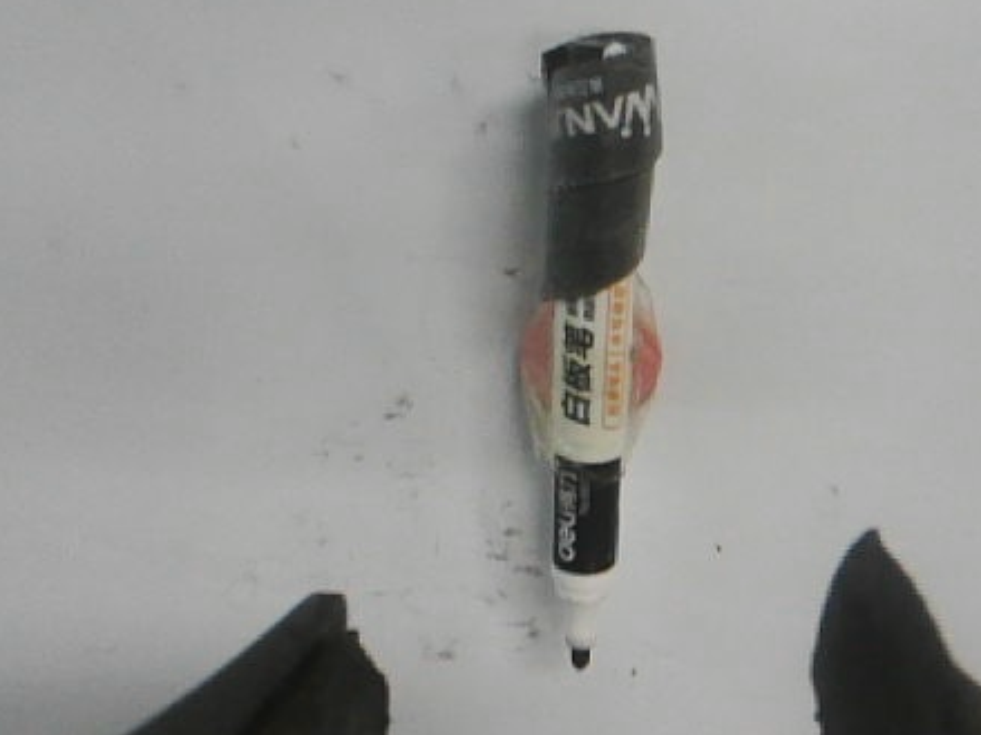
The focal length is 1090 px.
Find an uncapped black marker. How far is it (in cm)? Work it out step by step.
Pixel: (591, 360)
Endpoints: (601, 36), (607, 593)
Size in the image = sqrt((607 - 601)^2 + (593 - 36)^2) = 557 px
Actual size: about 11.5 cm
Depth = focal length * actual size / size in the image = 1090 * 11.5 / 557 = 22.5 cm
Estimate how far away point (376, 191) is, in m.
0.224
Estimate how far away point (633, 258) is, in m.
0.205
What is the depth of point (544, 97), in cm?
21.7
